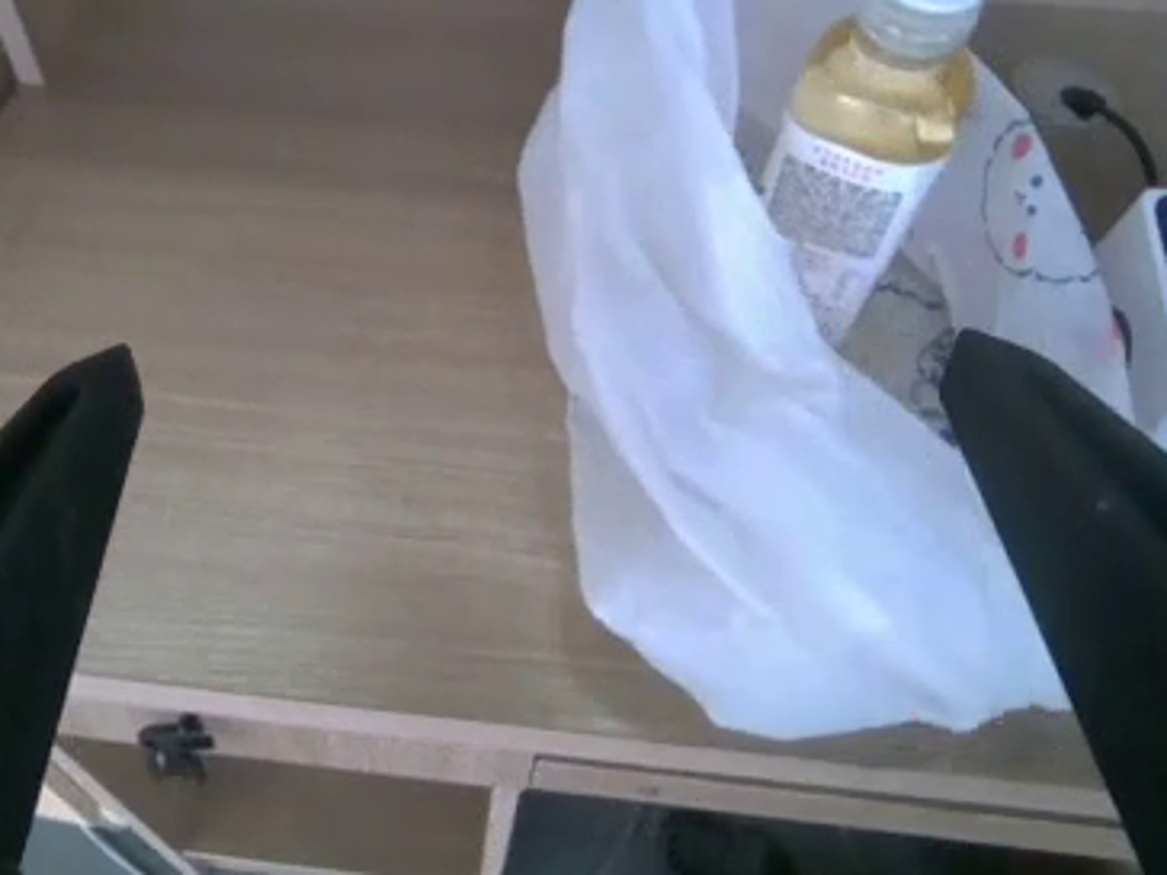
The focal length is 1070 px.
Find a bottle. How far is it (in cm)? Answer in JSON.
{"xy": [883, 91], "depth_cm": 37.5}
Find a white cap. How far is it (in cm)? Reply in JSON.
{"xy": [921, 14], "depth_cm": 35.1}
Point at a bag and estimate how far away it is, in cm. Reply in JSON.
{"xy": [793, 559], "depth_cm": 35.7}
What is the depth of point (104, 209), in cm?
53.4
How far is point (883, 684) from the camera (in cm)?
36.0
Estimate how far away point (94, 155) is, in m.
0.56
